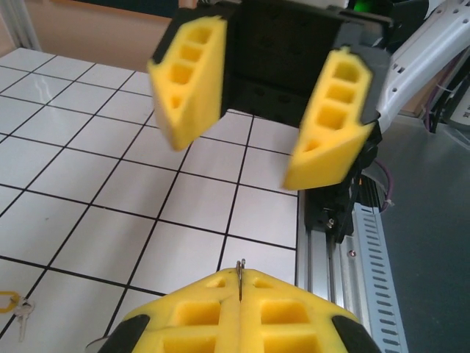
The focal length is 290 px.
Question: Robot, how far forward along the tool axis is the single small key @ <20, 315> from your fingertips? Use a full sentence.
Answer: Along the tool axis, the single small key @ <20, 315> sits beyond the tool tip by 139 millimeters.

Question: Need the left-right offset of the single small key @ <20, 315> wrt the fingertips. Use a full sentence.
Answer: Centering the tool tip on the single small key @ <20, 315> calls for a sideways translation of 228 millimeters to the left.

